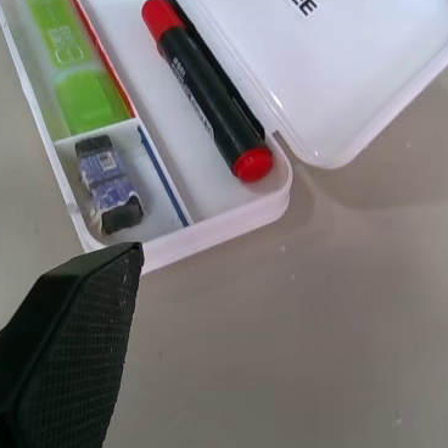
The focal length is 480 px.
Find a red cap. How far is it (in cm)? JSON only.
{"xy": [255, 163], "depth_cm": 20.3}
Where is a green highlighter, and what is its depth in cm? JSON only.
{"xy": [89, 100], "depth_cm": 21.3}
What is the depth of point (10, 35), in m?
0.241
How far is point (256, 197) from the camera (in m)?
0.214
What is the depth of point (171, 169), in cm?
21.5
